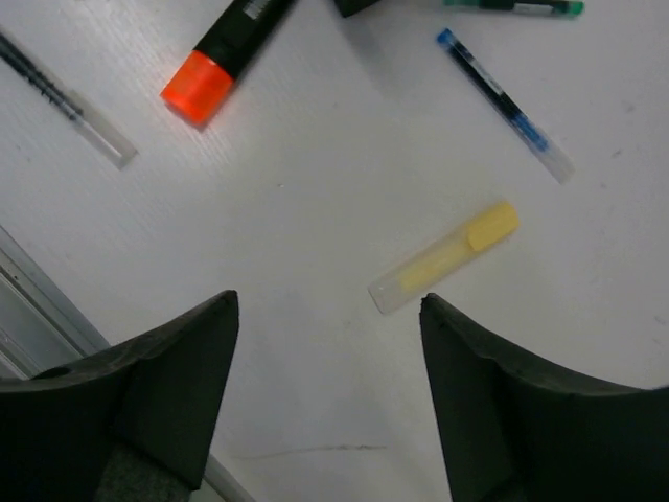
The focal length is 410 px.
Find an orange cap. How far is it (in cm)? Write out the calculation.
Location: (195, 91)
Endpoints: (180, 112), (217, 64)
Size in pixels = sqrt((217 - 180)**2 + (112 - 64)**2) = 61 px
Real size ~ 3.3 cm
Distance = focal length * real size / size in pixels = 410 * 3.3 / 61 = 22.2 cm
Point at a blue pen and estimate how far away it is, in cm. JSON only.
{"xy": [547, 152], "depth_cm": 30.5}
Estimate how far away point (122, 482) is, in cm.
7.4
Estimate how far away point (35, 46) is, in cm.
21.8
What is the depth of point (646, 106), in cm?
32.7
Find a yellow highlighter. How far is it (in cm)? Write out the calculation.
Location: (496, 224)
Endpoints: (375, 301), (514, 211)
Size in pixels = sqrt((514 - 375)**2 + (301 - 211)**2) = 166 px
Real size ~ 11.5 cm
Distance = focal length * real size / size in pixels = 410 * 11.5 / 166 = 28.4 cm
